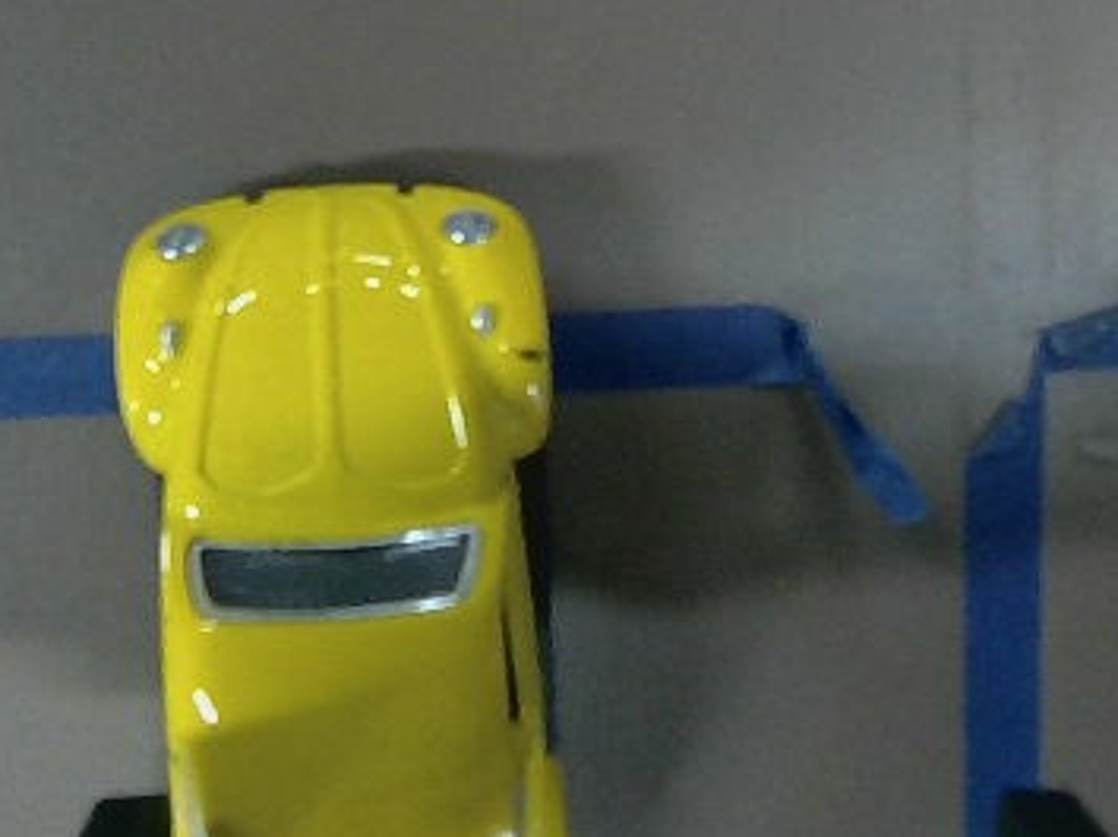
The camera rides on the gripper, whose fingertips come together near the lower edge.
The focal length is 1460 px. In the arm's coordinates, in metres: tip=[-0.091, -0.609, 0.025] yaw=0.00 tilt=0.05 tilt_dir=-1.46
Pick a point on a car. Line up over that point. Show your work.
Car: pixel (333, 371)
Going straight down, the gripper lands at: (574, 718)
Offset right in the picture ≈ -0.027 m
Offset up in the picture ≈ 0.050 m
Picture right, in the arm's axes = (cos(yaw), sin(yaw)) = (cos(0.00), sin(0.00)) = (1.000, 0.000)
Picture up, in the arm's axes = (-sin(yaw), cos(yaw)) = (0.000, 1.000)
Move = offset right * picture right + offset up * picture up = -0.027 * (1.000, 0.000) + 0.050 * (0.000, 1.000) = (-0.027, 0.050) m
Goal = tip + move = (-0.091, -0.609) + (-0.027, 0.050) = (-0.118, -0.559) m
Distance to move = sqrt((-0.027)^2 + 0.050^2) = 0.057 m
Lined up before the move (within 0.02 m)? 0.057 >= 0.02, so no
